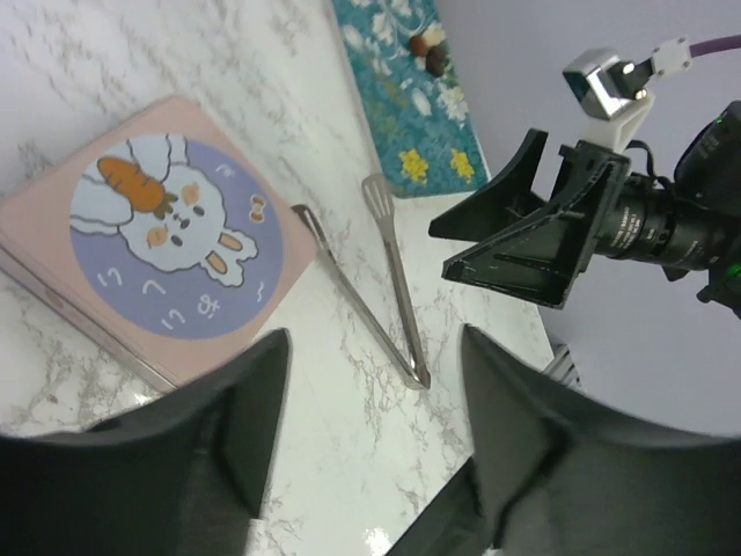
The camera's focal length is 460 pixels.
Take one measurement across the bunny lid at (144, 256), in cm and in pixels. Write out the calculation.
Real span ≈ 17.9 cm
Endpoints: (82, 312), (249, 162)
Apparent span = sqrt((249 - 82)^2 + (312 - 162)^2) = 224 px
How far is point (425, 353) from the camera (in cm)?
59.8
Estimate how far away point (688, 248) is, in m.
0.317
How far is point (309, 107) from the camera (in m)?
0.545
